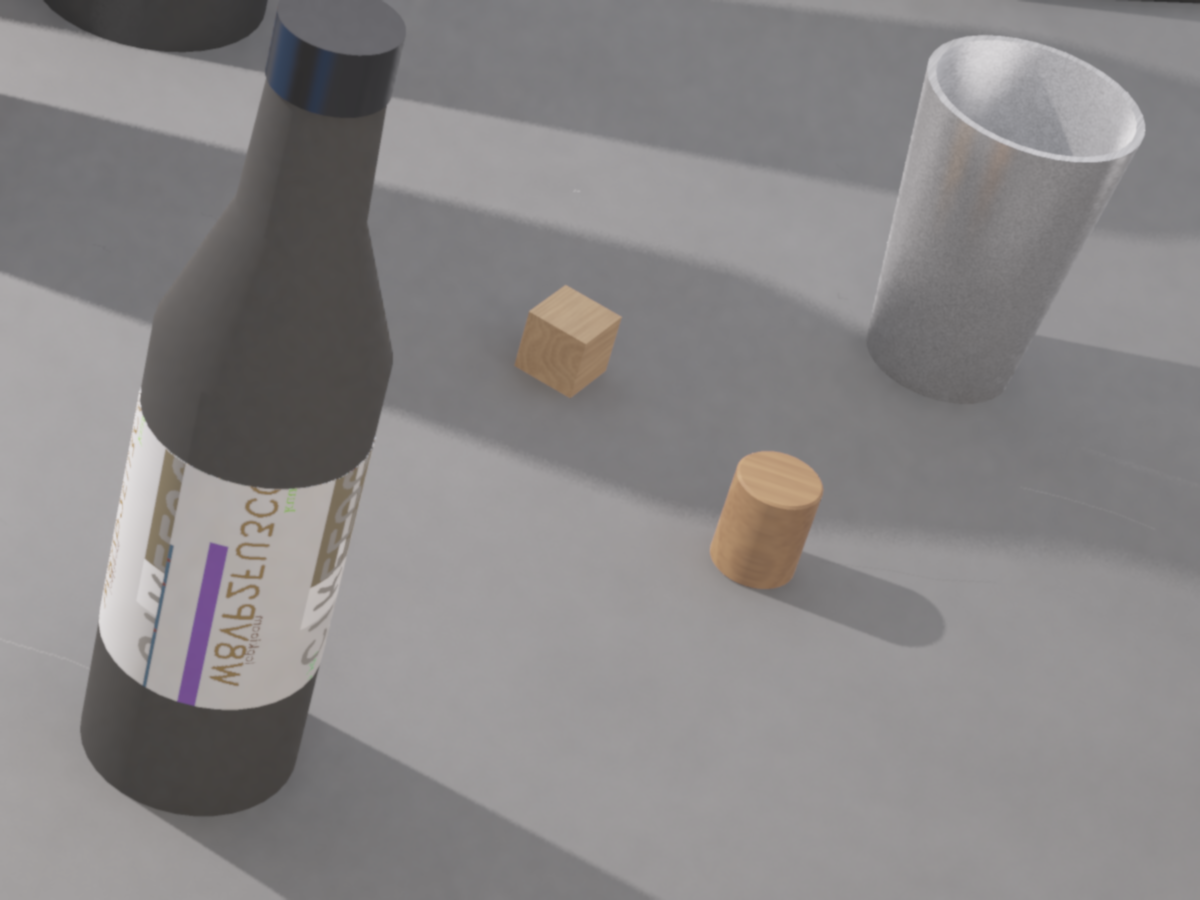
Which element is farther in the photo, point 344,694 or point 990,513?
point 990,513

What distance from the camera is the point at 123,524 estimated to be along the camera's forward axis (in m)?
0.773

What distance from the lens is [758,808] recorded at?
34.03 inches

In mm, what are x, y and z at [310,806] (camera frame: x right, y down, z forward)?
(-79, 97, 823)

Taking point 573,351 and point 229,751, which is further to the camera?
point 573,351

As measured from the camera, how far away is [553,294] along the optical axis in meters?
1.000

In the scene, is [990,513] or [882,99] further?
[882,99]

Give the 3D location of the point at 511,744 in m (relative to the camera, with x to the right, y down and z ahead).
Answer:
(-0.025, 0.084, 0.861)

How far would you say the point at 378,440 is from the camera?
955 mm

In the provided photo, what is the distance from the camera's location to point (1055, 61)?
1030 mm

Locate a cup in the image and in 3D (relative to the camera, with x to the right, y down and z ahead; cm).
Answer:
(994, 210), at (12.9, -7.8, 98.9)

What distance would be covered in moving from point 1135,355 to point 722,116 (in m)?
0.185

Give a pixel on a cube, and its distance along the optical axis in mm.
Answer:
(567, 341), 986 mm

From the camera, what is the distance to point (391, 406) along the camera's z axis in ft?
3.183

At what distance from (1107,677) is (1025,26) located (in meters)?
0.414

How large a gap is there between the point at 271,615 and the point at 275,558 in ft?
0.065

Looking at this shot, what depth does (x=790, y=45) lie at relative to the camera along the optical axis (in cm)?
121.7

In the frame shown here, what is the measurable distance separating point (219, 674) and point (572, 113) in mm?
412

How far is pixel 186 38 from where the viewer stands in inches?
43.40
